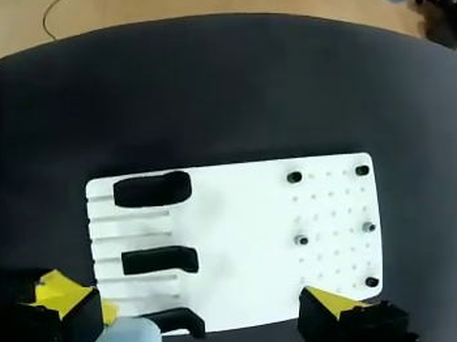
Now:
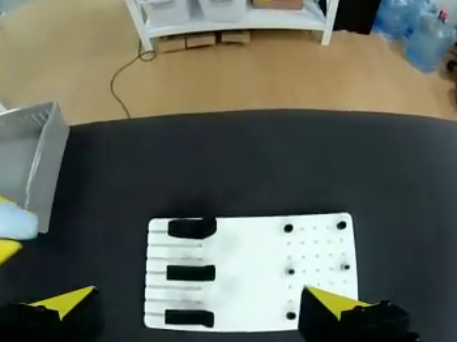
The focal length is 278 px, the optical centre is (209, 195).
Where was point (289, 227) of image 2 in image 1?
[295, 176]
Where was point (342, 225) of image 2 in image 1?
[363, 169]
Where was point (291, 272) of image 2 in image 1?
[302, 240]
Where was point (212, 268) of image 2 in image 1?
[190, 250]
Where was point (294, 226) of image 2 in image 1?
[301, 173]
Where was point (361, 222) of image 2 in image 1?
[382, 166]
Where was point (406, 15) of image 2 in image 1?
out of view
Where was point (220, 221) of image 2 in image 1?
[194, 174]
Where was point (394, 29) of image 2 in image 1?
out of view
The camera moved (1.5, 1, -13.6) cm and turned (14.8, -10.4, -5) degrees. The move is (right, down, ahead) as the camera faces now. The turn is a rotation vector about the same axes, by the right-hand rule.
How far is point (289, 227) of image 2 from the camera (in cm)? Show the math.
In image 1: (295, 176)
Lens distortion: small
Corrected for the turn = (295, 176) rotated by (-14.8, 10.4, 5) degrees = (355, 261)
Shift in x = 355 − 289 = 66 px
Pixels from centre = 355 − 209 = 146 px
Depth = (focal length × move right − pixels from centre × move ahead) / shift = (278 × 1.5 − 146 × (-13.6)) / 66 = (417 − (-1985.6)) / 66 = 2402.6 / 66 = 36.4 cm
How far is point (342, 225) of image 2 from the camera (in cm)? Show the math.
In image 1: (363, 169)
Lens distortion: too large to triangulate
Depth by eye ≈ 35.5 cm
